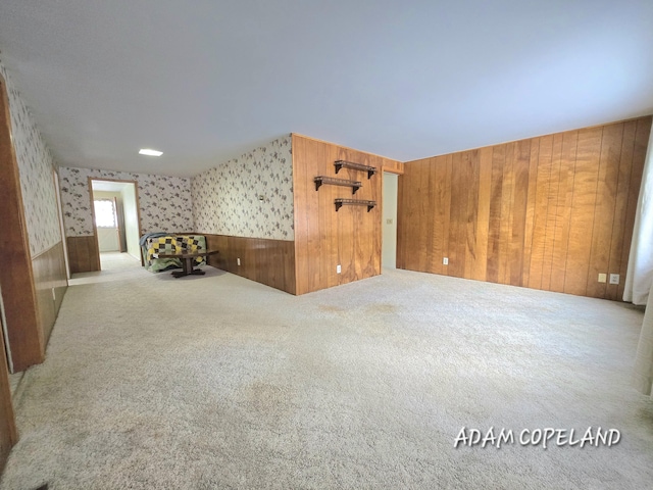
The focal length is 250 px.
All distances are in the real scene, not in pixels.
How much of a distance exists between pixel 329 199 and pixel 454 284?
91.6 inches

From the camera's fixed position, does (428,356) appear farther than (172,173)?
No

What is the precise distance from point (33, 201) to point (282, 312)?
8.18ft

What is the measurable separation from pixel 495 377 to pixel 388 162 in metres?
3.79

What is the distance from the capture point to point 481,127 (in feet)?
9.84

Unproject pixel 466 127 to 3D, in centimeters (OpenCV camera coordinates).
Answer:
(171, -144, 299)

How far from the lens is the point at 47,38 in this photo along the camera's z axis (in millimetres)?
1459

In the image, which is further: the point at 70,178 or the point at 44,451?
the point at 70,178

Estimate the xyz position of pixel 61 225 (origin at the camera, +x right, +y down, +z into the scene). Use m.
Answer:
(-4.68, -0.35, 4.33)

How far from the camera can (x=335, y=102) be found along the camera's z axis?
2301 millimetres

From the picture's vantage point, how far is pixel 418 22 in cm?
140

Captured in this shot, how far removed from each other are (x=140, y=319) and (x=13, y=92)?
83.3 inches

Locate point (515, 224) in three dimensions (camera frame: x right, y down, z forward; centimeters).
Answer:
(278, -31, 360)

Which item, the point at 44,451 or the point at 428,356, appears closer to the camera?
the point at 44,451

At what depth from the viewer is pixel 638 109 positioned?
8.32 ft

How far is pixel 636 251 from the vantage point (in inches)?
103

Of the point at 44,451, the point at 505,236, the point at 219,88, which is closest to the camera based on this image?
the point at 44,451

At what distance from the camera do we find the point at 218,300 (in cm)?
306

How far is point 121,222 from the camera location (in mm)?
8211

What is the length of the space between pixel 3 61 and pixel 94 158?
10.8 ft

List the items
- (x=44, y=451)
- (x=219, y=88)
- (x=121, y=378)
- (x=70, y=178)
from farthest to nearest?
(x=70, y=178), (x=219, y=88), (x=121, y=378), (x=44, y=451)

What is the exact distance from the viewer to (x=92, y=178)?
5156 mm

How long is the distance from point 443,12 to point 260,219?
3.14 meters
